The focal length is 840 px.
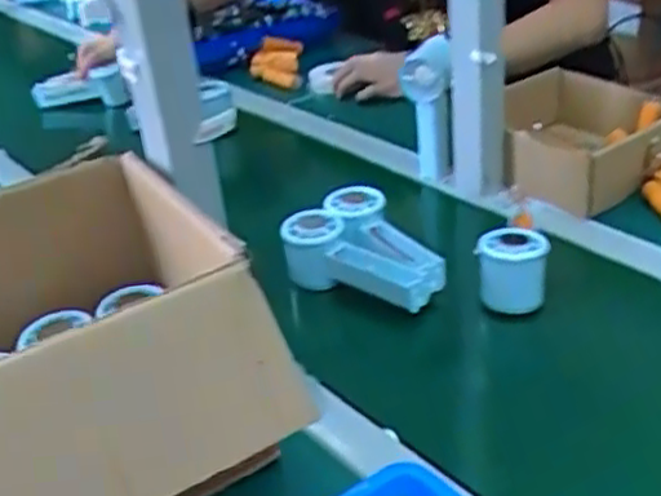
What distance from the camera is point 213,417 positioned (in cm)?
45.9

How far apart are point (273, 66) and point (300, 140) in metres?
0.22

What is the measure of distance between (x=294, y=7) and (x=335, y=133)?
37.3cm

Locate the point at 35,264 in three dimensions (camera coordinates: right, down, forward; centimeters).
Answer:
(-24.9, 1.4, 71.8)

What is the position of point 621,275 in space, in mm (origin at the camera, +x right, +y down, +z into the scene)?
(295, 28, 837)

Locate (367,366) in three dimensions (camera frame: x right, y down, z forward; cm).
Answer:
(4.4, 14.0, 99.3)

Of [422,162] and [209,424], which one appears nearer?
[209,424]

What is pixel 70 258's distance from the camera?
0.72 meters

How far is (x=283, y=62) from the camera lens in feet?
4.40

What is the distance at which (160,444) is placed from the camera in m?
0.46

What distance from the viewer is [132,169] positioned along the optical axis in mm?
669

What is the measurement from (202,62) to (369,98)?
290 mm

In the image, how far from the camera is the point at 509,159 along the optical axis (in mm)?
911

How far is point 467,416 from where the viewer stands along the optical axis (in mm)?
1088

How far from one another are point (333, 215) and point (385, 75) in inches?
16.23

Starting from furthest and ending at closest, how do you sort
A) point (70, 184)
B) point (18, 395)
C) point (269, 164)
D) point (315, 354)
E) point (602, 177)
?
point (269, 164) → point (315, 354) → point (602, 177) → point (70, 184) → point (18, 395)

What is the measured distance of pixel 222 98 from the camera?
1194 mm

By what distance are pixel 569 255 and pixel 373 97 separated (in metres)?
0.50

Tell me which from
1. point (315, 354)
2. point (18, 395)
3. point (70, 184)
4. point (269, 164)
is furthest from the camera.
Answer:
point (269, 164)

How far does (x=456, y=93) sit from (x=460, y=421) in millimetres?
438

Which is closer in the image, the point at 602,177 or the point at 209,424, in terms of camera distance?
the point at 209,424

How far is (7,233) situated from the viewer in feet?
2.28

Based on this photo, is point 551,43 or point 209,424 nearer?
point 209,424
